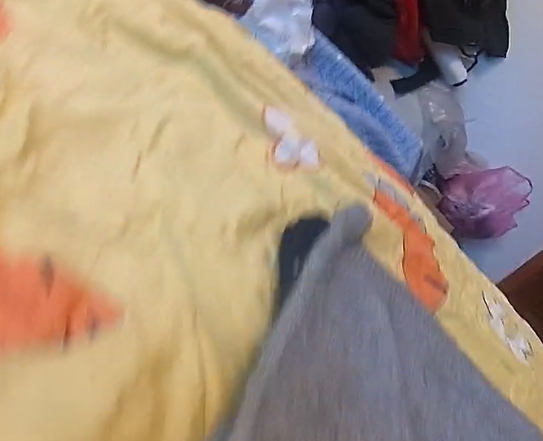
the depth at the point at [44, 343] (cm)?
16.9 centimeters

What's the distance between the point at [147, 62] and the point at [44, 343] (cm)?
23.7 centimeters

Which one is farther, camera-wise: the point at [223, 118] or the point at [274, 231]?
the point at [223, 118]

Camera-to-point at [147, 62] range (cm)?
35.5 centimeters

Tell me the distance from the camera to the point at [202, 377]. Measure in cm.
21.1 centimeters

